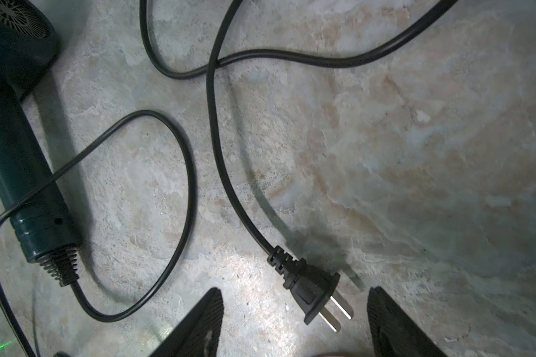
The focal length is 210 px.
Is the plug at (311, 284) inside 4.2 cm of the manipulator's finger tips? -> yes
